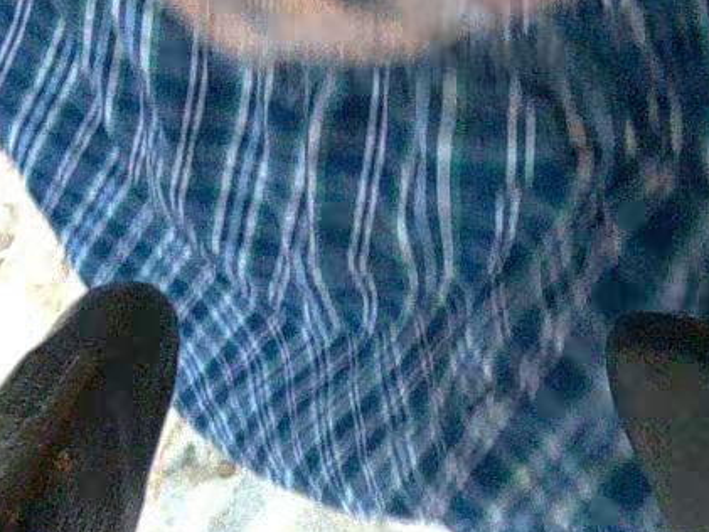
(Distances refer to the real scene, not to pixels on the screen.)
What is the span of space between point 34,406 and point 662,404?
74 millimetres

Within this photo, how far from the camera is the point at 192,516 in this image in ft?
2.249

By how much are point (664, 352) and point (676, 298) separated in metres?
0.028

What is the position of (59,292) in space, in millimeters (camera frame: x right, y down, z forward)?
(-357, 32, 820)

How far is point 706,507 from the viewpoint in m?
0.077

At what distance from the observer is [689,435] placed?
0.081 m

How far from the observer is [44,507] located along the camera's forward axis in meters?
0.060

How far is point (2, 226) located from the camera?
867 mm

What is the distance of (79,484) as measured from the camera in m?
0.065

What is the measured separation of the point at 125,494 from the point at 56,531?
1.7 cm

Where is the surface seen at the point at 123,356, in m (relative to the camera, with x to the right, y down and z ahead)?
(-0.027, 0.011, 0.079)

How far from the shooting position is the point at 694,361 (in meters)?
0.080

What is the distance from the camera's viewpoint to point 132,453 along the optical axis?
8.1 centimetres

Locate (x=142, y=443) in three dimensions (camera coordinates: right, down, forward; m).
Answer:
(-0.027, 0.022, 0.085)

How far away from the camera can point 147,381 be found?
0.284 ft

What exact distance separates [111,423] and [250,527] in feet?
2.176
